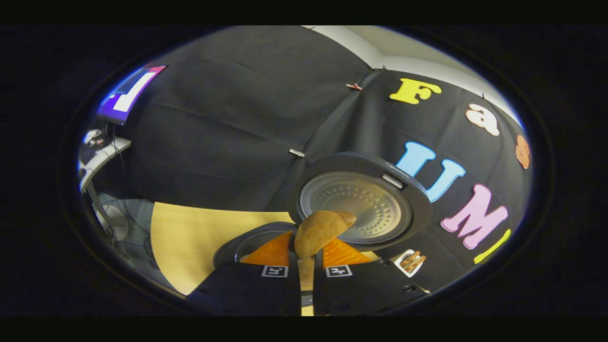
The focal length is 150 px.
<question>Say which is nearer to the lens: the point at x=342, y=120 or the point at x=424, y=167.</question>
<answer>The point at x=424, y=167.</answer>
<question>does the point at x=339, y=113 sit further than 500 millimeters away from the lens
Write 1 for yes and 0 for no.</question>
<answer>1</answer>
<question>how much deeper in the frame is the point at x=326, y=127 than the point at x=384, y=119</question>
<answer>219 millimeters.</answer>
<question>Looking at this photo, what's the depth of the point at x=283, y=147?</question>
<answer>851 millimeters.</answer>
